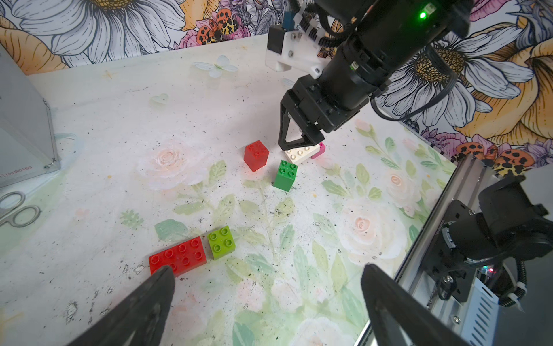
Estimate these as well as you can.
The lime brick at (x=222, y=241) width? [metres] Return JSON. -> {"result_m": 0.031}
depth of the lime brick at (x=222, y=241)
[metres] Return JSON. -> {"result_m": 0.264}
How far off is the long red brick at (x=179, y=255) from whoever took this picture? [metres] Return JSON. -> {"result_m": 0.247}
